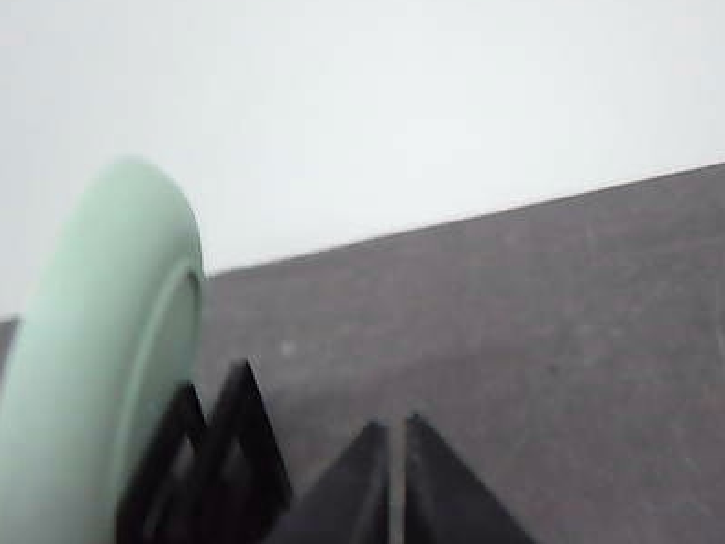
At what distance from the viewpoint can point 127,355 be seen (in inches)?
11.00

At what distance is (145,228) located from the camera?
0.296 m

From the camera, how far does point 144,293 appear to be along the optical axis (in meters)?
0.289

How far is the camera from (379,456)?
11.3 centimetres

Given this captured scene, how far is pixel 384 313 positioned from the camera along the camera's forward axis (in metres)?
0.596

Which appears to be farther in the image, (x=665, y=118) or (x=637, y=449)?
(x=665, y=118)

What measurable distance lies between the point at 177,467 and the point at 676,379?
0.839 ft

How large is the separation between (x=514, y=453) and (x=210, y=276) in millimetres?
417

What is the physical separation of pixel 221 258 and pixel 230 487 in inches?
16.88

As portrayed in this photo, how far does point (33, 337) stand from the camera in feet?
0.844

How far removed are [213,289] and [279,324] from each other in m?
0.124

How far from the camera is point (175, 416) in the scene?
351 millimetres

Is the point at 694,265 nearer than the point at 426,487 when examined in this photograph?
No

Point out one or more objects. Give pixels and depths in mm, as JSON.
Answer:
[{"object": "pale green plate", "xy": [85, 418], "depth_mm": 264}]

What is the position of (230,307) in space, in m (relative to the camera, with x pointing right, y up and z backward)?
(-0.106, -0.029, -0.674)

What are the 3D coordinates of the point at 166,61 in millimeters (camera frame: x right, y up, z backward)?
(-163, 175, -695)

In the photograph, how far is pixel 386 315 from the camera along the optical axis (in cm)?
59.2

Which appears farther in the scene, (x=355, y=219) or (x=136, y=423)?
(x=355, y=219)
